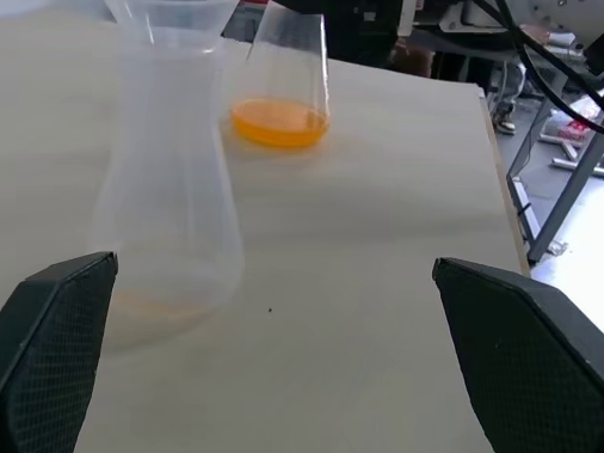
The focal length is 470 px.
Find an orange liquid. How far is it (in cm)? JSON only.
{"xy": [266, 121], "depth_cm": 39.4}
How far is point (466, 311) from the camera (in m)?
0.088
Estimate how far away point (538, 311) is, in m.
0.070
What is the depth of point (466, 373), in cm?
8.9
